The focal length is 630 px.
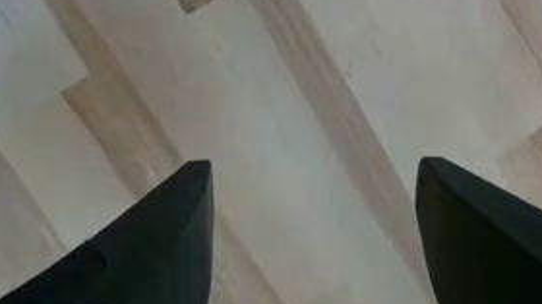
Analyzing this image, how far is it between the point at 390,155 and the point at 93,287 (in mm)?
224

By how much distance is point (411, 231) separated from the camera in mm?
285

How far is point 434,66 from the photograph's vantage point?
0.903ft

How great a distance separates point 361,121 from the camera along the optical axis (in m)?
0.27

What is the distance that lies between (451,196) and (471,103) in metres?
0.20

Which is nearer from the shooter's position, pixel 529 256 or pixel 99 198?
pixel 529 256

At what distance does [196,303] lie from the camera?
90mm

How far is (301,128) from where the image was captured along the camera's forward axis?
0.27 m

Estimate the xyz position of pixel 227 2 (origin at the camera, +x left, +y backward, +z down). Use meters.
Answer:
(0.018, -0.249, -0.060)

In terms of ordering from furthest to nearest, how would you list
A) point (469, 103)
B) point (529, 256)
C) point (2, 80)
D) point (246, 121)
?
point (469, 103) > point (246, 121) > point (2, 80) > point (529, 256)

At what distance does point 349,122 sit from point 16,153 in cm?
13.4

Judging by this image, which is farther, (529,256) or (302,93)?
(302,93)

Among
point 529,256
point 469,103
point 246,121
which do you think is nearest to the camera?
point 529,256

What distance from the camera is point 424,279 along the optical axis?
29.1 cm

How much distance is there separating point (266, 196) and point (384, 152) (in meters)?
0.06

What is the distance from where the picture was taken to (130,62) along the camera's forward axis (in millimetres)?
244

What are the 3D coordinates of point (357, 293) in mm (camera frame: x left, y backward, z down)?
(-38, -284, 61)

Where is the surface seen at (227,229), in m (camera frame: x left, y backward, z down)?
(0.018, -0.265, 0.031)

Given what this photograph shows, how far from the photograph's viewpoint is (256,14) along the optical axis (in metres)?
0.25

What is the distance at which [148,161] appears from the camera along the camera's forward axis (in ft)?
0.83

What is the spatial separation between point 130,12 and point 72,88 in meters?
0.04

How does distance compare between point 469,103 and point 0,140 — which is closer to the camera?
point 0,140

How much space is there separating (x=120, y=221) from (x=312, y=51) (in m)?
0.19
